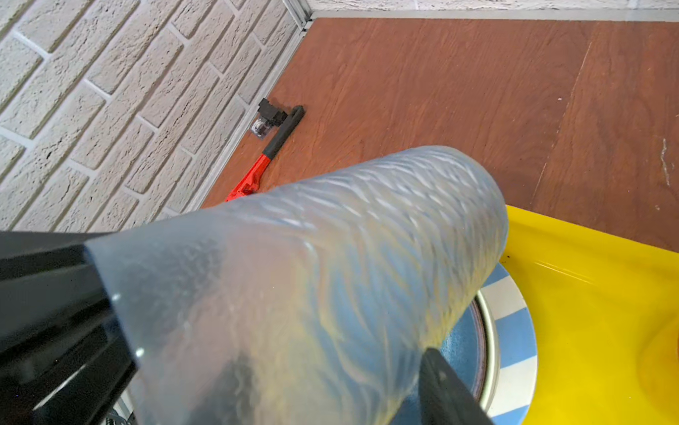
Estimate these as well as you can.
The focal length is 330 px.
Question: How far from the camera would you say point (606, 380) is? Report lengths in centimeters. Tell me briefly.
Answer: The camera is 30.9 centimeters from point (606, 380).

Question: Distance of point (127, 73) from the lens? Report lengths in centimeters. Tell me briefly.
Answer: Around 54.2 centimeters.

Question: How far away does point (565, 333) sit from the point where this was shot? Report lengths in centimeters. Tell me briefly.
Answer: 33.2 centimeters.

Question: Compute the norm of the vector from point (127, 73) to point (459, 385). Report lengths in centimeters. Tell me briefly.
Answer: Close to 65.5 centimeters.

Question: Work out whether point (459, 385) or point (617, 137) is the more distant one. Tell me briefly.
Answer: Probably point (617, 137).

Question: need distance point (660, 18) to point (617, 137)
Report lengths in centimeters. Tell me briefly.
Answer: My estimate is 17.1 centimeters.

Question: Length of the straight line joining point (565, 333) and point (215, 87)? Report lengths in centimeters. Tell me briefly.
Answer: It comes to 68.7 centimeters.

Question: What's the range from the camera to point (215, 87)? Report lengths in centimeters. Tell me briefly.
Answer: 67.8 centimeters from the camera.

